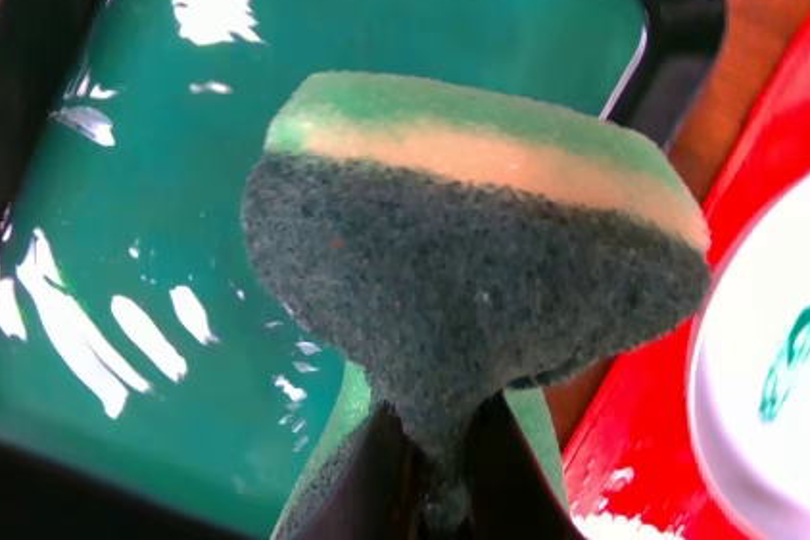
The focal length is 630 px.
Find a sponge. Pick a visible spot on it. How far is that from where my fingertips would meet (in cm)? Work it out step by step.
Where the fingertips would meet: at (442, 416), depth ≈ 9.5 cm
Sponge: at (476, 235), depth ≈ 7.1 cm
Ahead = object depth - fingertip depth = 7.1 - 9.5 = -2.4 cm
Right of the fingertips ≈ 0.4 cm
Down from the fingertips ≈ -2.9 cm
Straight-line distance = √(ahead² + right² + down²) = √((-2.4)² + 0.4² + (-2.9)²) = 3.8 cm
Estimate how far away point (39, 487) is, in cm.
23.1
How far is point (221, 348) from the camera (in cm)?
23.2
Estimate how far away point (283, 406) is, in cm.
23.9
